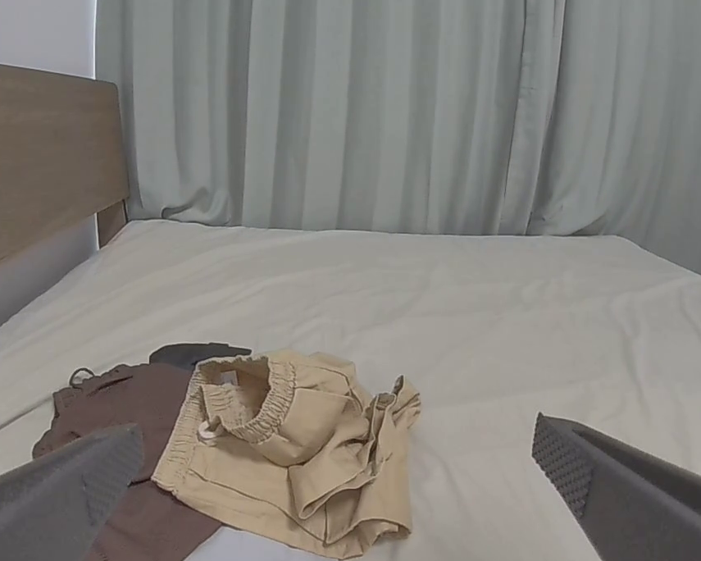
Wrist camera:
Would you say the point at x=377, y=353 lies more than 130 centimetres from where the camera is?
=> No
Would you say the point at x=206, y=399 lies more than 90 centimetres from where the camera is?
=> No
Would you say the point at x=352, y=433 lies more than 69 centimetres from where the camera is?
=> No
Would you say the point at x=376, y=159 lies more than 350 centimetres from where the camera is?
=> No
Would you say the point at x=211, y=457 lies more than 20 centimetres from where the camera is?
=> Yes
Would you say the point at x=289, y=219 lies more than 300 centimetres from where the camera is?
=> No
